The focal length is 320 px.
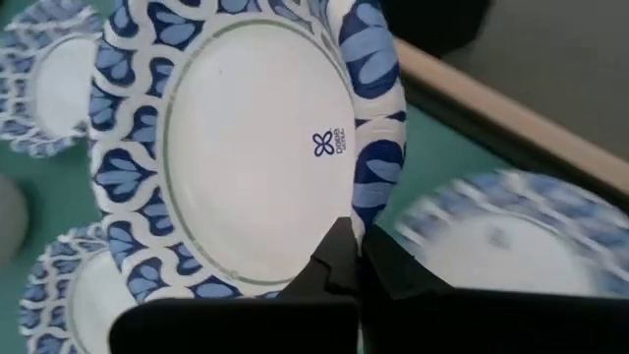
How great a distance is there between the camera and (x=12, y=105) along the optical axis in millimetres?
395

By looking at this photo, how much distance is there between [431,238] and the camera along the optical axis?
0.838 feet

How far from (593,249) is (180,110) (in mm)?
293

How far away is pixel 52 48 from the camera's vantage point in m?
0.406

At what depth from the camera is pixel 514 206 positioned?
24.6 centimetres

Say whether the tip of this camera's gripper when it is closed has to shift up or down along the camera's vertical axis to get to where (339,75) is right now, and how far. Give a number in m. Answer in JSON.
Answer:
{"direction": "up", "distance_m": 0.059}

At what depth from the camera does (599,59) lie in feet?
0.896

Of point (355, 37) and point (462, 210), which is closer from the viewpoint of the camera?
point (355, 37)

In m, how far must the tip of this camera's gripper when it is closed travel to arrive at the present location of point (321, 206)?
0.028

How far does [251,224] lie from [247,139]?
42 mm

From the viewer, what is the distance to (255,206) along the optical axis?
0.155m

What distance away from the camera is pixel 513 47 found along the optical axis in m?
0.290

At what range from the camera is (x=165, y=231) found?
16.5 centimetres

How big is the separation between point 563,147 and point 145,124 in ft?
0.987

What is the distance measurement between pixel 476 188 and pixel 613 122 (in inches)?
5.43

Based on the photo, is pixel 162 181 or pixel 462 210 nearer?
pixel 162 181

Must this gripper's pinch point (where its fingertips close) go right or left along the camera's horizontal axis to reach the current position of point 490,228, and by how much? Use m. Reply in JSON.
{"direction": "right", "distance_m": 0.127}

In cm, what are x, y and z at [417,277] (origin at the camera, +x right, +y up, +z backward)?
(2.0, -2.0, -6.4)

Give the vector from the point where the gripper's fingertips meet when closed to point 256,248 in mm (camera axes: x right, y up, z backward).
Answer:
(-41, -15, -46)

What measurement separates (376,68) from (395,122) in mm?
16

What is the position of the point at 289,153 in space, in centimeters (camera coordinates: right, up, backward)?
(-1.3, 1.1, -14.2)

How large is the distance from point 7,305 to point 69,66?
1.019 feet

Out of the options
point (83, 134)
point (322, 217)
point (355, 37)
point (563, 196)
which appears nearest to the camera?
point (355, 37)

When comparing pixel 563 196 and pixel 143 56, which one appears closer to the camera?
pixel 143 56

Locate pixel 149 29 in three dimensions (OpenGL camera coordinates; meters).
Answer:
(-0.080, 0.072, -0.150)

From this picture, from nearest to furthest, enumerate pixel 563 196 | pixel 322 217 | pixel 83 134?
1. pixel 322 217
2. pixel 563 196
3. pixel 83 134

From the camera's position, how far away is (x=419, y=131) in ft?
0.978
